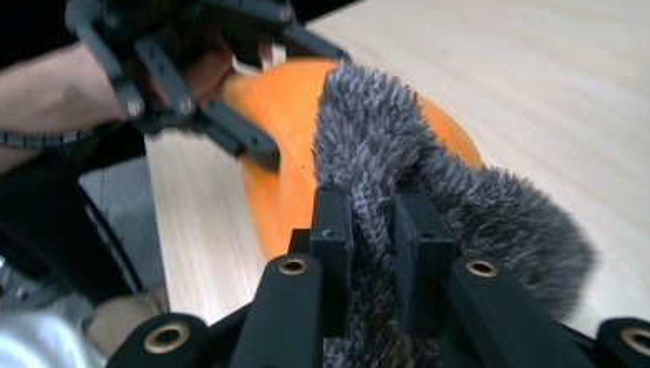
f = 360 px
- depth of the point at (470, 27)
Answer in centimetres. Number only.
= 42.8
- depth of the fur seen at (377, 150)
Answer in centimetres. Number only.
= 9.8
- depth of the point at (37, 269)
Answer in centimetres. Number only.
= 125.8
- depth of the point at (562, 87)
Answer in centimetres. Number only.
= 31.6
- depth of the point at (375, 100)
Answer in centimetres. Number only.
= 10.5
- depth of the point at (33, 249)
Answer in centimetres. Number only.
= 44.3
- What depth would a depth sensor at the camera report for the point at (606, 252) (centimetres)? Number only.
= 20.8
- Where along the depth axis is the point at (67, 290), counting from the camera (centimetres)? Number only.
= 122.3
